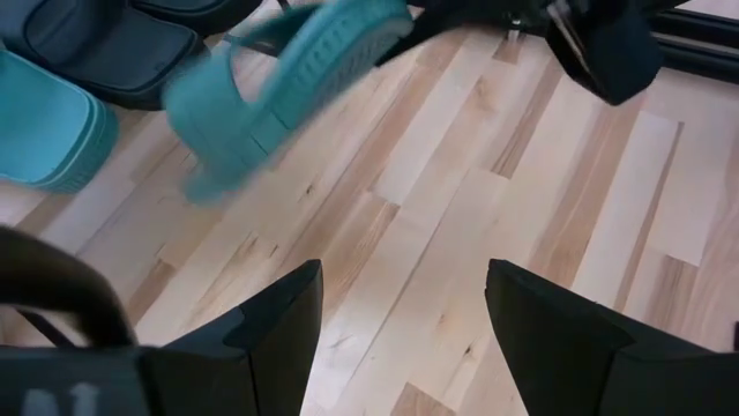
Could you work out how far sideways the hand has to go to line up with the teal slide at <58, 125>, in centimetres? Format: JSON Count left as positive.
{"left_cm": 23.7}
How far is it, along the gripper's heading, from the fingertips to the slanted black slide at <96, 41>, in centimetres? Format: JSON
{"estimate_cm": 25.3}
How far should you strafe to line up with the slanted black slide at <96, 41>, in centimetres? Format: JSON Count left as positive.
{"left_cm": 24.9}
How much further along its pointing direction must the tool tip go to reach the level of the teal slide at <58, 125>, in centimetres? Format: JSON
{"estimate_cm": 17.4}
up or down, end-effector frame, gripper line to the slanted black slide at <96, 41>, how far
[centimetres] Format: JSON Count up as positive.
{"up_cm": 8.5}
